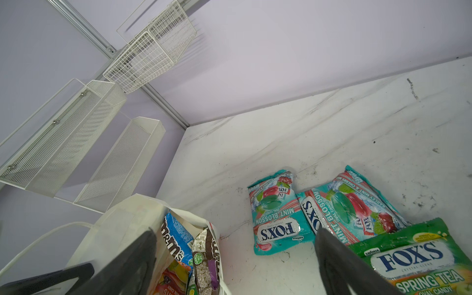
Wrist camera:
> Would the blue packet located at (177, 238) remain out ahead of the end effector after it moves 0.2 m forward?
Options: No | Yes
No
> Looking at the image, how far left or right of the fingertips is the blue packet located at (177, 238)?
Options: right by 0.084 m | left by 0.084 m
left by 0.084 m
